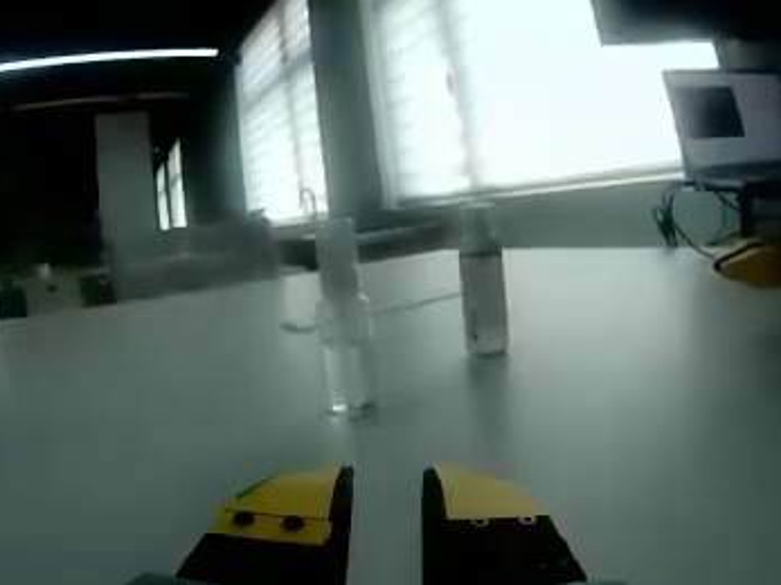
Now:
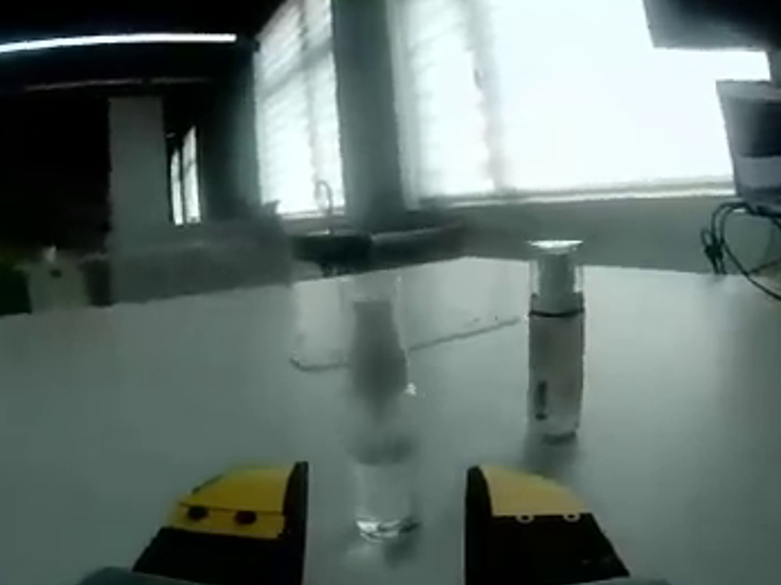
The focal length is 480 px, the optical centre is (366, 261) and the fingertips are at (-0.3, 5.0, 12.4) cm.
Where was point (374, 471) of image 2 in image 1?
[340, 357]
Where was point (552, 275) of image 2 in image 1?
[477, 224]
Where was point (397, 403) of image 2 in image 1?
[355, 303]
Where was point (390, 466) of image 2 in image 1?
[352, 351]
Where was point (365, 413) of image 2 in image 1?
[332, 311]
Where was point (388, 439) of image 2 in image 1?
[350, 331]
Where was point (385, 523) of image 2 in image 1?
[351, 403]
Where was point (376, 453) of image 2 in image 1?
[342, 344]
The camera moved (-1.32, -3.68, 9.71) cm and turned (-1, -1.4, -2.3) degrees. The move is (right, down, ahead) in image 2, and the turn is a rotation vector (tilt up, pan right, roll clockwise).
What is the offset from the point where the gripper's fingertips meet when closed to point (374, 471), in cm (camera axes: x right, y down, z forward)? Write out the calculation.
Match in image 1: (340, 357)
Lens distortion: too large to triangulate
Depth by eye ~ 18.6 cm
Right of the camera ~ 0.4 cm
Down from the camera ~ 8.7 cm
From the fingertips = (right, down, depth) - fingertips = (0.4, 8.7, 18.6) - (-0.3, 5.0, 12.4) = (0.7, 3.7, 6.2) cm
Between the fingers? no
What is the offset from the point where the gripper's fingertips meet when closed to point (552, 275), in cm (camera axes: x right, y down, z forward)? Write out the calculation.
Match in image 1: (477, 224)
Lens distortion: too large to triangulate
Depth by eye ~ 25.8 cm
Right of the camera ~ 10.6 cm
Down from the camera ~ 0.8 cm
From the fingertips = (right, down, depth) - fingertips = (10.6, 0.8, 25.8) - (-0.3, 5.0, 12.4) = (10.9, -4.2, 13.4) cm
Between the fingers? no
